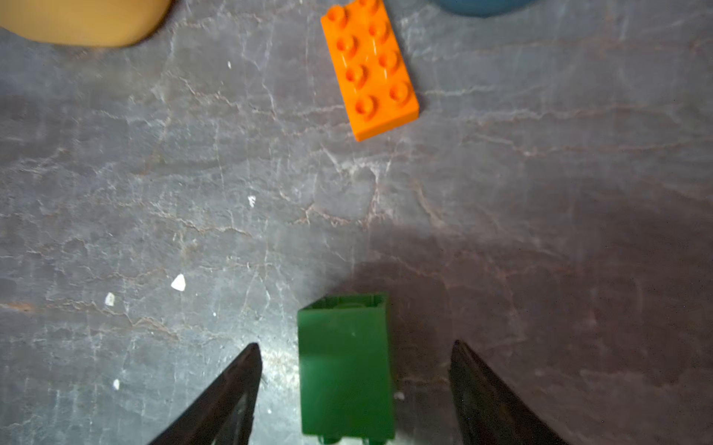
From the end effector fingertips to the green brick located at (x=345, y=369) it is 0.01 metres.
